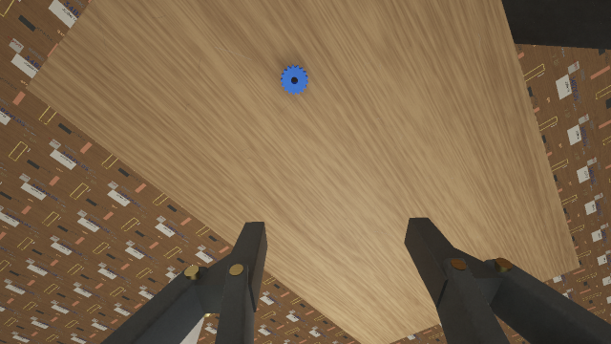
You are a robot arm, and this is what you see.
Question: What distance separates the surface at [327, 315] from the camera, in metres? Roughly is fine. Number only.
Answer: 0.56

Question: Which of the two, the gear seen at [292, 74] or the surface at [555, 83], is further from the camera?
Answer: surface at [555, 83]

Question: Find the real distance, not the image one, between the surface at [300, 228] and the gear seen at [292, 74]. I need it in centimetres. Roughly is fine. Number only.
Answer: 25

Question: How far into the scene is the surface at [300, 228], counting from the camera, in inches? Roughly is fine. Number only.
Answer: 17

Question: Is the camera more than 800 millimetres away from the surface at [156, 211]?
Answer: Yes.

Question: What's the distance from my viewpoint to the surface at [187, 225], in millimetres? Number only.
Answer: 1571

